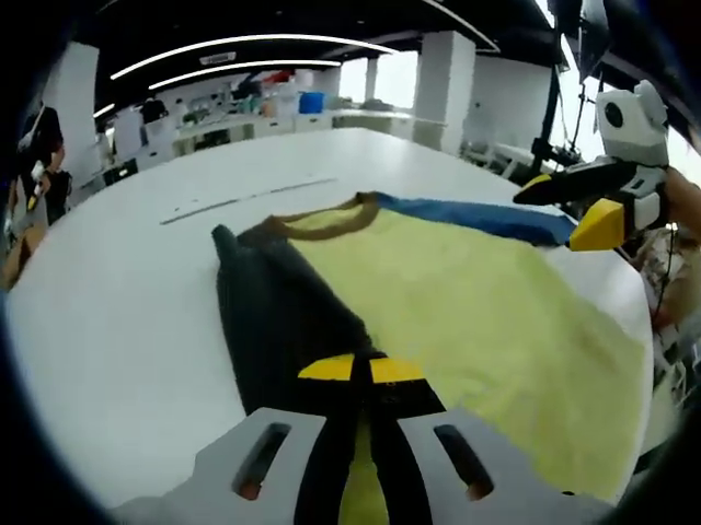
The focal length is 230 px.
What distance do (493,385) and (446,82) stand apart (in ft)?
14.397

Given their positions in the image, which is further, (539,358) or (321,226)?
(321,226)

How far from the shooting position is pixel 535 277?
0.650 ft

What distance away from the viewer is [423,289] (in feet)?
0.581

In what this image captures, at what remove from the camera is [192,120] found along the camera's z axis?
3.151 m

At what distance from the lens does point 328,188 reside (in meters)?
0.335

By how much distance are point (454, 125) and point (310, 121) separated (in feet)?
8.982

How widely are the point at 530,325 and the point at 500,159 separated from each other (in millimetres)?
2418

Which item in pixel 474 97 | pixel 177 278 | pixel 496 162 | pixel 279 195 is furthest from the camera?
pixel 474 97

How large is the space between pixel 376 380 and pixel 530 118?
15.910 ft

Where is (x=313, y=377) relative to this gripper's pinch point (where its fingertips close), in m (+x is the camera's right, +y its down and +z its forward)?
(-0.017, -0.001, -0.038)

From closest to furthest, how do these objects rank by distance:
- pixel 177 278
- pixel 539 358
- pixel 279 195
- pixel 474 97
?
pixel 539 358, pixel 177 278, pixel 279 195, pixel 474 97

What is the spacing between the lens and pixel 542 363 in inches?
4.73

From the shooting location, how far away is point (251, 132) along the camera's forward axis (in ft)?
5.974

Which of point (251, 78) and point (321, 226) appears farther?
point (251, 78)

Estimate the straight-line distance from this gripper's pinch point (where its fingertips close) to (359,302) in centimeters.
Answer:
4.3

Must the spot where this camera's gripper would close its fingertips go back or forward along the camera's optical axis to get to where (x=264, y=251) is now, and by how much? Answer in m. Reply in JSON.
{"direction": "forward", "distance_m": 0.047}

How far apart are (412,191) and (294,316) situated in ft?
0.929

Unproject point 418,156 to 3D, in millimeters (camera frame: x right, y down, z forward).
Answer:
(154, -266, 558)

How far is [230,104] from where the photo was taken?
4070 mm

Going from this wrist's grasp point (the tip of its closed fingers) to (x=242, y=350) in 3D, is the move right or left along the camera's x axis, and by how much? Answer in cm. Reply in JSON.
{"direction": "left", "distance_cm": 6.4}

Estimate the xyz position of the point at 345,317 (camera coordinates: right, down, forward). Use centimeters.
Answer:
(-0.9, 3.5, 13.5)

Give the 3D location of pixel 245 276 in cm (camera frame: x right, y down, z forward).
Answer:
(-8.0, 1.3, 14.9)

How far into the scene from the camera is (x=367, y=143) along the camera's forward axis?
639 mm

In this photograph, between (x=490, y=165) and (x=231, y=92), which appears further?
(x=231, y=92)

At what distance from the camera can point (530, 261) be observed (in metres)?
0.217

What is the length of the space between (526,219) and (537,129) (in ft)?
14.566
